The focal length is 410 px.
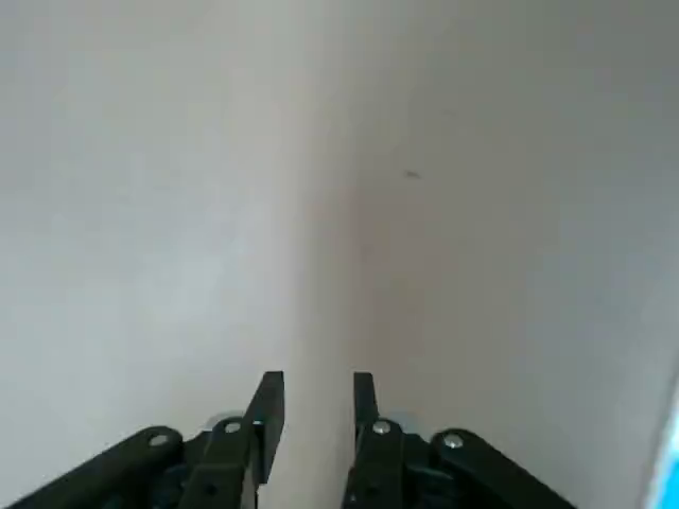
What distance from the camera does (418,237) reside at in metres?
0.225

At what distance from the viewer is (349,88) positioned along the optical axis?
0.698 feet

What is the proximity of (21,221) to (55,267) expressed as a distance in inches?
1.28

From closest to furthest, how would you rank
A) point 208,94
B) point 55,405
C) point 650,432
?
point 208,94
point 650,432
point 55,405

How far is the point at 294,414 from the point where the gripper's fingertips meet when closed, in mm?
104

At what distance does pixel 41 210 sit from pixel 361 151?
0.613 feet

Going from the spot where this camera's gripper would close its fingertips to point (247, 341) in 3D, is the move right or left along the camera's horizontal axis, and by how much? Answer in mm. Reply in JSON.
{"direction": "left", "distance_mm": 47}

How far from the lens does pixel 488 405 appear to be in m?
0.243

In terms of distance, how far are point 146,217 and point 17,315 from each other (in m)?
0.106

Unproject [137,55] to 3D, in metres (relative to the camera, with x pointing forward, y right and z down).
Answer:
(0.216, -0.108, -0.109)

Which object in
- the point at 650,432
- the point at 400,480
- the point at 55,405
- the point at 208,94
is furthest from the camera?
the point at 55,405

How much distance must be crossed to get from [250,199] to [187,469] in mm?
158

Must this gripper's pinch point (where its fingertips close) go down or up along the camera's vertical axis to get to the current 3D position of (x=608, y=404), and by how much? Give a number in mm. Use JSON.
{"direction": "down", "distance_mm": 34}

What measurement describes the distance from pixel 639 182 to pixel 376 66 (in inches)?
5.88

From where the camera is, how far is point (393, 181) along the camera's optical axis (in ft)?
0.722

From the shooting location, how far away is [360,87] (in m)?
0.212

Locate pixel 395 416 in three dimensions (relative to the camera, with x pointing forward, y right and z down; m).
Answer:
(0.245, 0.032, 0.093)

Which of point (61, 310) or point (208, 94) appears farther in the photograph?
point (61, 310)

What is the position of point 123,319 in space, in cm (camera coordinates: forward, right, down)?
(24.5, -13.0, 3.6)

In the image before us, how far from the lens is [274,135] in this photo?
0.219 metres

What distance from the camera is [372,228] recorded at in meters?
0.225

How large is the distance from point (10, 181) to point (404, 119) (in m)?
0.226

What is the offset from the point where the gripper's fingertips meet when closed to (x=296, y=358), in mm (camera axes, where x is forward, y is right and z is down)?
(86, -18, 7)

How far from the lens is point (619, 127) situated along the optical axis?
0.207m

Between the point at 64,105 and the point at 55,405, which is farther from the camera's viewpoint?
the point at 55,405

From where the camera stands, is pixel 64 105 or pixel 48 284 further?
pixel 48 284

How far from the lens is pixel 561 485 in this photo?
0.251 m
